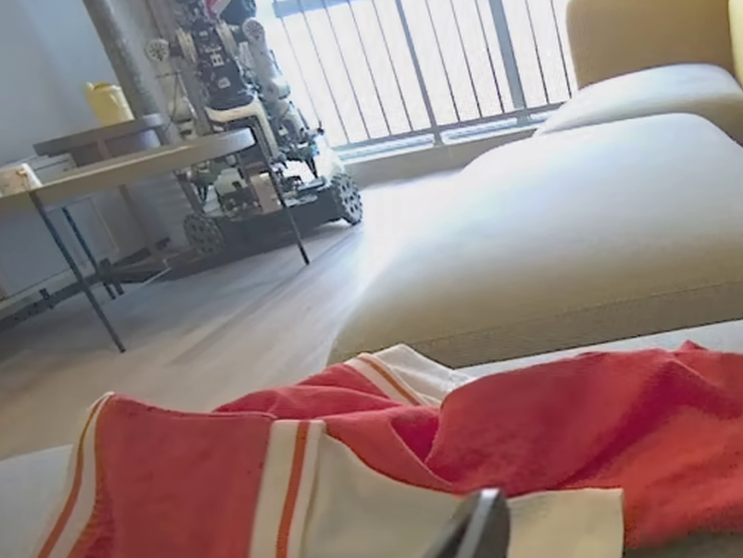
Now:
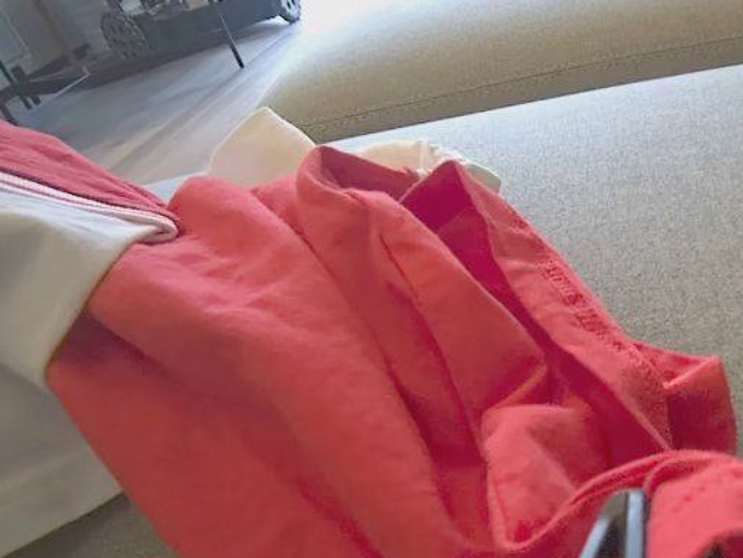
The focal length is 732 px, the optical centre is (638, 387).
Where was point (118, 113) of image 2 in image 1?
[191, 305]
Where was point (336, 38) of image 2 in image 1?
[414, 270]
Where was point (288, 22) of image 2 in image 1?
[350, 224]
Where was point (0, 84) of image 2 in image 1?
[87, 272]
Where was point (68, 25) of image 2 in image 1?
[153, 222]
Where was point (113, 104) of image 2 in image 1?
[187, 296]
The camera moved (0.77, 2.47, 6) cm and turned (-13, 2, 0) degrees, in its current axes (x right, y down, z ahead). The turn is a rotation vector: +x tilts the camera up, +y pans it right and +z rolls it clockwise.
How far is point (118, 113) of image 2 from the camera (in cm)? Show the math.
Same point in image 1: (191, 305)
Lens distortion: too large to triangulate
Depth by eye ≈ 204.8 cm
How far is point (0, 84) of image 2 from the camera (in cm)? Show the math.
Same point in image 1: (87, 272)
Lens distortion: too large to triangulate
Depth by eye ≈ 229.3 cm
